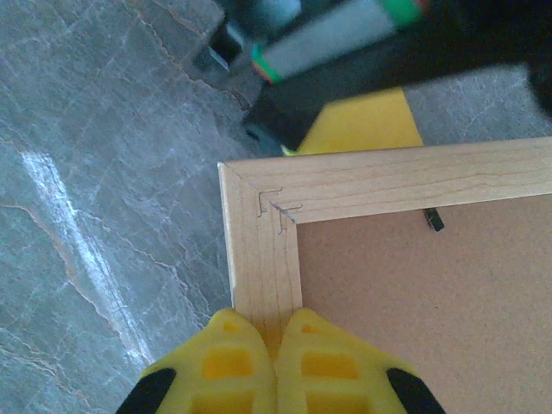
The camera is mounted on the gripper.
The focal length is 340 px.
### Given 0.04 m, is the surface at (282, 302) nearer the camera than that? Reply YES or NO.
NO

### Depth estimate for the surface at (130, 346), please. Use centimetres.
Approximately 15.2 cm

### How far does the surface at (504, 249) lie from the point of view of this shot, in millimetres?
Approximately 133 mm

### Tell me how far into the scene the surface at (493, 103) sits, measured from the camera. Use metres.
Approximately 0.163 m

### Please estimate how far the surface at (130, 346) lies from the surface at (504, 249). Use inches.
Approximately 6.5 in

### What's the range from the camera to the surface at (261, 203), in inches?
Approximately 3.7 in

